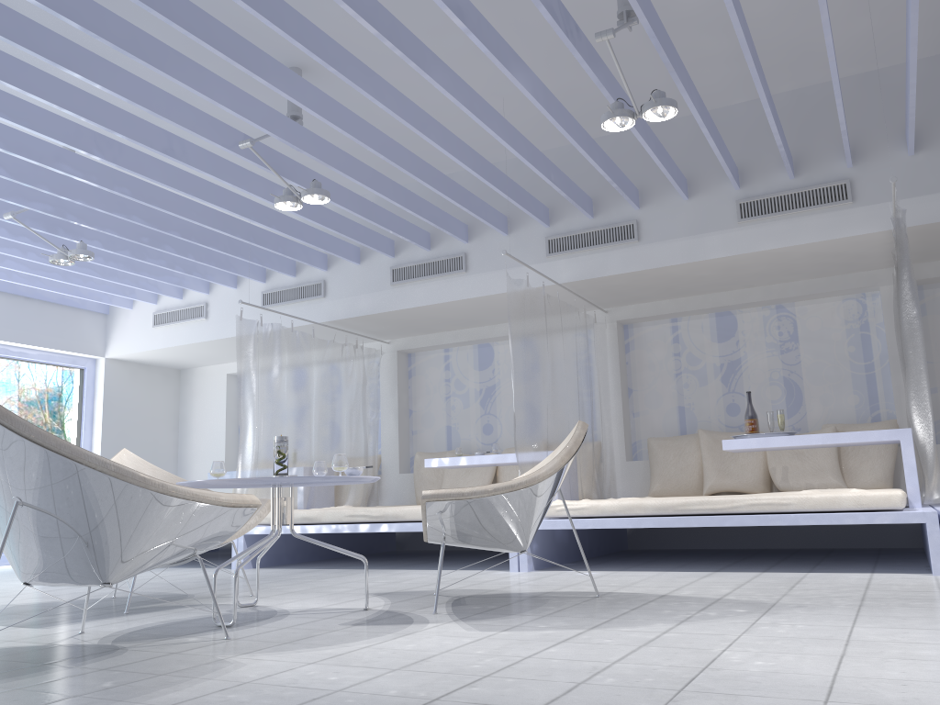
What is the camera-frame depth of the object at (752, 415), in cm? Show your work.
Edge pixels: (749, 391), (752, 433)
Physical size parallel to the image plane: about 27.9 cm
Apparent size = sqrt((752 - 749)^2 + (433 - 391)^2) = 42 px
Focal length: about 810 px
Depth = focal length * physical size / apparent size = 810 * 27.9 / 42 = 538.1 cm
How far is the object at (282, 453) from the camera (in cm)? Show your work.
Edge pixels: (281, 435), (281, 476)
Physical size parallel to the image plane: about 17.5 cm
Apparent size = 476 - 435 = 41 px
Depth = focal length * physical size / apparent size = 810 * 17.5 / 41 = 345.7 cm
